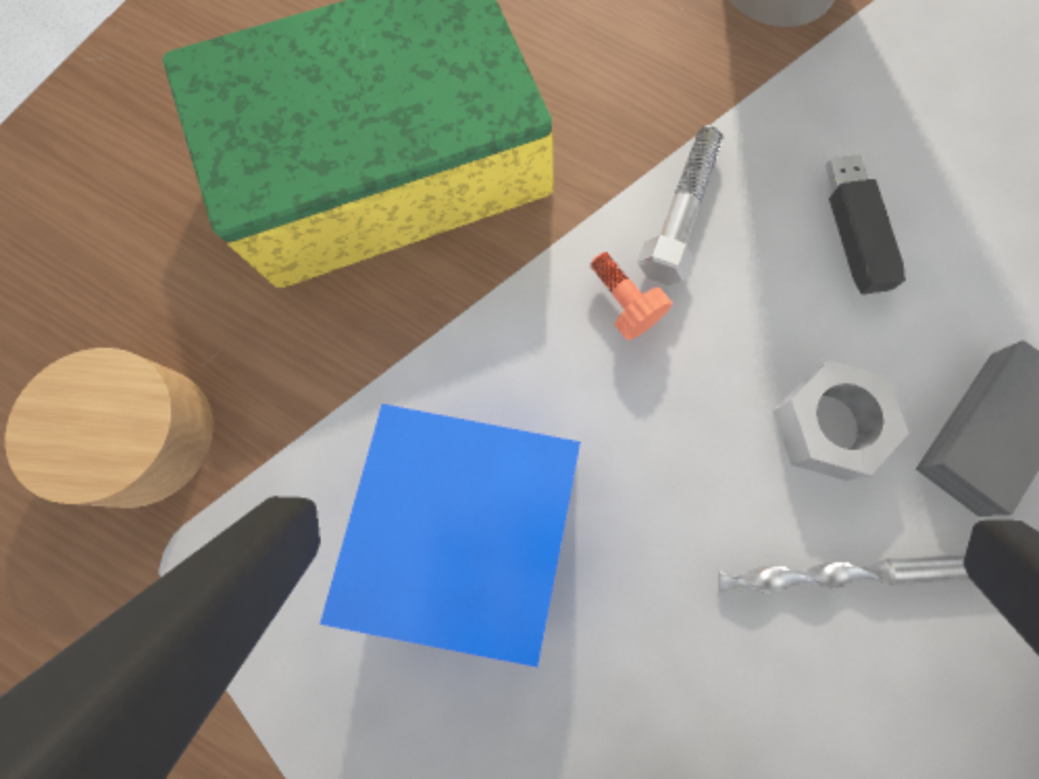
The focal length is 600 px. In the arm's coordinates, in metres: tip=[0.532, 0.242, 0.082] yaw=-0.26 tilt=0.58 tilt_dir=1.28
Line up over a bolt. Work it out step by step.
Bolt: pixel (634, 303)
Spot straight below the gripper: (600, 537)
Error right in the picture ≈ 0.008 m
Error up in the picture ≈ 0.072 m
Picture right, in the arm's axes = (cos(yaw), sin(yaw)) = (cos(-0.26), sin(-0.26)) = (0.966, -0.257)
Picture up, in the arm's axes = (-sin(yaw), cos(yaw)) = (0.257, 0.966)
Move = error right × picture right + error up × picture up = 0.008 × (0.966, -0.257) + 0.072 × (0.257, 0.966) = (0.026, 0.067) m
Goal = tip + move = (0.532, 0.242) + (0.026, 0.067) = (0.558, 0.309) m
Length of the move = √(0.026² + 0.067²) = 0.072 m
Already lined up (within 0.02 m)? 0.072 ≥ 0.02, so no
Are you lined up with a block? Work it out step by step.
Block: pixel (454, 536)
Spot straight below the gripper: (600, 537)
Error right in the picture ≈ -0.039 m
Error up in the picture ≈ -0.001 m
Picture right, in the arm's axes = (cos(yaw), sin(yaw)) = (cos(-0.26), sin(-0.26)) = (0.966, -0.257)
Picture up, in the arm's axes = (-sin(yaw), cos(yaw)) = (0.257, 0.966)
Move = error right × picture right + error up × picture up = -0.039 × (0.966, -0.257) + (-0.001) × (0.257, 0.966) = (-0.038, 0.009) m
Goal = tip + move = (0.532, 0.242) + (-0.038, 0.009) = (0.494, 0.251) m
Length of the move = √((-0.038)² + 0.009²) = 0.039 m
Lined up (within 0.02 m)? 0.039 ≥ 0.02, so no
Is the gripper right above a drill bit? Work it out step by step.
Drill bit: pixel (850, 573)
Spot straight below the gripper: (600, 537)
Error right in the picture ≈ 0.076 m
Error up in the picture ≈ -0.008 m
Picture right, in the arm's axes = (cos(yaw), sin(yaw)) = (cos(-0.26), sin(-0.26)) = (0.966, -0.257)
Picture up, in the arm's axes = (-sin(yaw), cos(yaw)) = (0.257, 0.966)
Move = error right × picture right + error up × picture up = 0.076 × (0.966, -0.257) + (-0.008) × (0.257, 0.966) = (0.071, -0.027) m
Goal = tip + move = (0.532, 0.242) + (0.071, -0.027) = (0.603, 0.215) m
Length of the move = √(0.071² + (-0.027)²) = 0.076 m
Lined up (within 0.02 m)? 0.076 ≥ 0.02, so no
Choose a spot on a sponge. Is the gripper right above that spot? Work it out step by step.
Sponge: pixel (363, 126)
Spot straight below the gripper: (600, 537)
Error right in the picture ≈ -0.076 m
Error up in the picture ≈ 0.116 m
Picture right, in the arm's axes = (cos(yaw), sin(yaw)) = (cos(-0.26), sin(-0.26)) = (0.966, -0.257)
Picture up, in the arm's axes = (-sin(yaw), cos(yaw)) = (0.257, 0.966)
Move = error right × picture right + error up × picture up = -0.076 × (0.966, -0.257) + 0.116 × (0.257, 0.966) = (-0.044, 0.132) m
Goal = tip + move = (0.532, 0.242) + (-0.044, 0.132) = (0.488, 0.374) m
Length of the move = √((-0.044)² + 0.132²) = 0.139 m
Lined up (within 0.02 m)? 0.139 ≥ 0.02, so no
